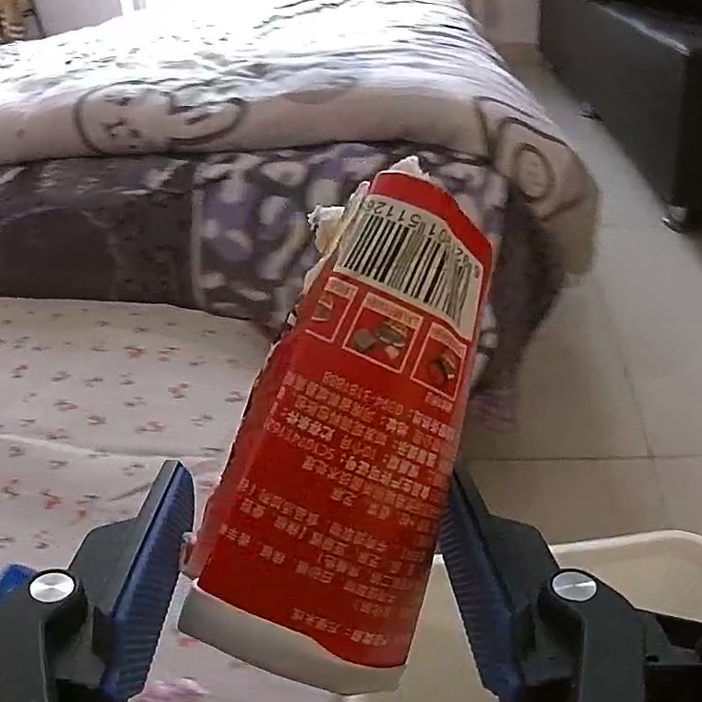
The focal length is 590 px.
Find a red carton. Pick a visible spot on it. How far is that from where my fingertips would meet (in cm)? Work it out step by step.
Where the fingertips would meet: pixel (322, 493), depth ≈ 12.9 cm
Red carton: pixel (314, 544), depth ≈ 9.1 cm
Forward = object depth − fingertip depth = 9.1 − 12.9 = -3.8 cm
Right of the fingertips ≈ -0.2 cm
Down from the fingertips ≈ -0.2 cm
Distance = √(forward² + right² + down²) = √((-3.8)² + (-0.2)² + (-0.2)²) = 3.8 cm
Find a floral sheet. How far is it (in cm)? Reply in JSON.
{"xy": [49, 411], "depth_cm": 41.2}
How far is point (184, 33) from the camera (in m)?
1.102
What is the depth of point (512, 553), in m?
0.085
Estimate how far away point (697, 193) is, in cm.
93.9
